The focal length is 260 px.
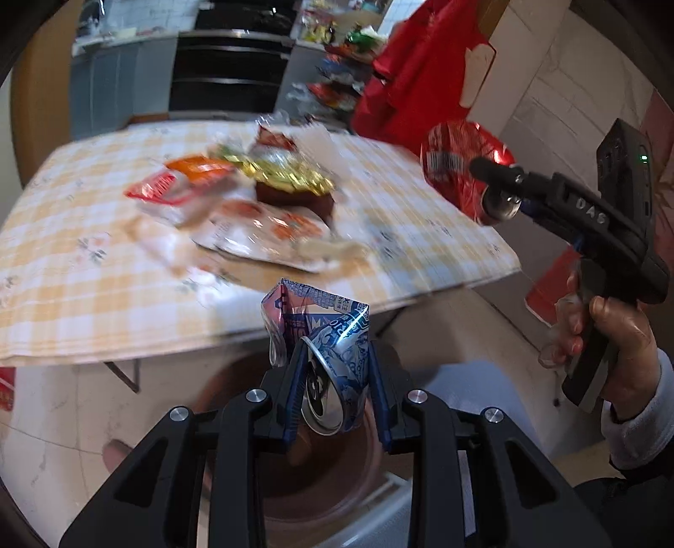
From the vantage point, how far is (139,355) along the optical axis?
192mm

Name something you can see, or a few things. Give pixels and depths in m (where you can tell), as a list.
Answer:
- worktop [76, 269]
- crushed red can [458, 169]: 0.187 m
- crushed blue can [323, 358]: 0.103 m
- brown bin [329, 476]: 0.348 m

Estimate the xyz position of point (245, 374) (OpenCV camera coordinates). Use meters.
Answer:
(-0.128, 0.134, 0.336)

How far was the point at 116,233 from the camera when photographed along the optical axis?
9.87 inches

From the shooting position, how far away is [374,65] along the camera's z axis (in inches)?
28.40

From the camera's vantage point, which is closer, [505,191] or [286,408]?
[286,408]

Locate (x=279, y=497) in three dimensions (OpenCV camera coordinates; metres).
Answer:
(-0.097, 0.379, 0.326)

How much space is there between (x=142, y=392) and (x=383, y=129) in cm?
117.8

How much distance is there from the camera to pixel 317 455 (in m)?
0.450

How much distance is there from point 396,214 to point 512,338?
119.6cm

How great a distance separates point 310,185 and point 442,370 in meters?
0.397

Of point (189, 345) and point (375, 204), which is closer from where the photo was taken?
point (189, 345)

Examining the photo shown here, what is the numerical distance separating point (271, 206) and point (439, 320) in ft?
3.091

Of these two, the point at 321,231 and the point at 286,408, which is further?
the point at 321,231

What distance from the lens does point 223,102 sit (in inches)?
61.85

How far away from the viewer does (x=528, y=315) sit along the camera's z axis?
3.653 feet

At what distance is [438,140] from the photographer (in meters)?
0.194

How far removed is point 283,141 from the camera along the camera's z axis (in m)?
0.407
